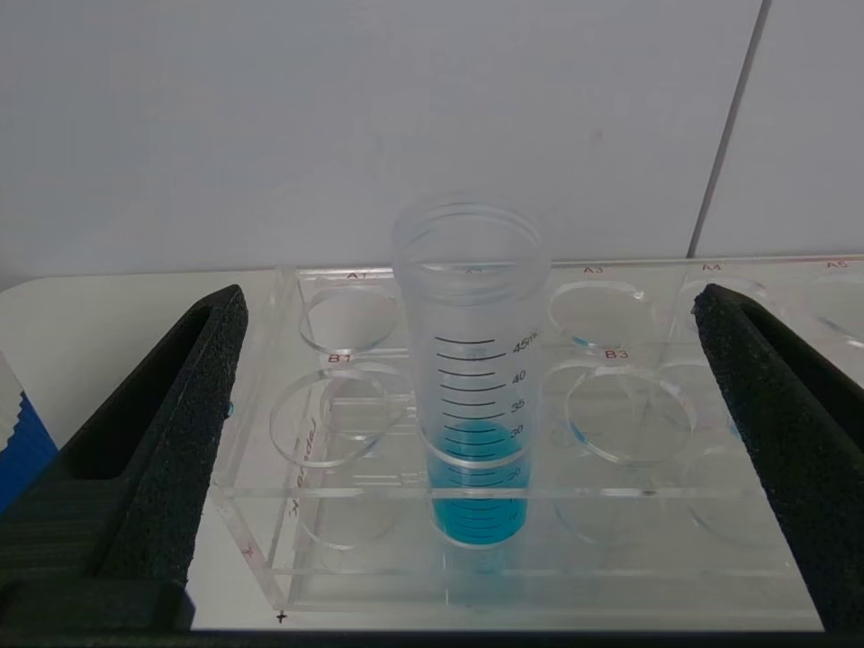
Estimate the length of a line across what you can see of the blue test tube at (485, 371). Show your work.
Real span ≈ 2.7 cm
Endpoints: (414, 382), (539, 363)
Apparent span = √((539 − 414)² + (382 − 363)²) = 126 px
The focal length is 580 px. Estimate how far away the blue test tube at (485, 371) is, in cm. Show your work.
Distance from the camera = focal length × real span / apparent span = 580 × 2.7 / 126 = 12.4 cm
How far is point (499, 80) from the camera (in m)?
0.239
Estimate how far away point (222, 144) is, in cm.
26.1
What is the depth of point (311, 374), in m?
0.250
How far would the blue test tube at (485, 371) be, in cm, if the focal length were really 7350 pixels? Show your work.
Distance from the camera = focal length × real span / apparent span = 7350 × 2.7 / 126 = 157.5 cm
